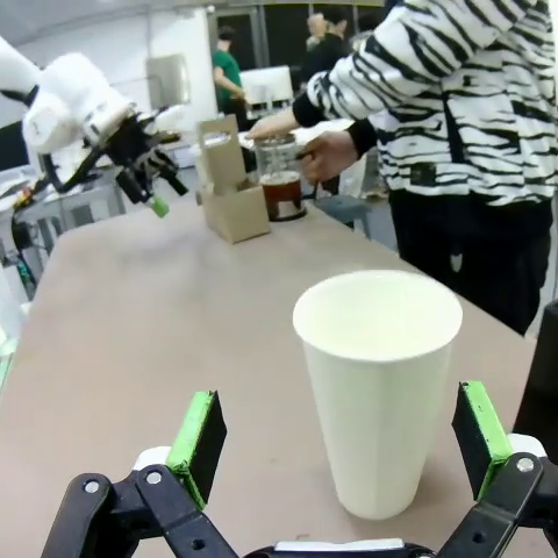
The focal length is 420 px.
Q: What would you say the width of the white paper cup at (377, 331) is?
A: 0.073 meters
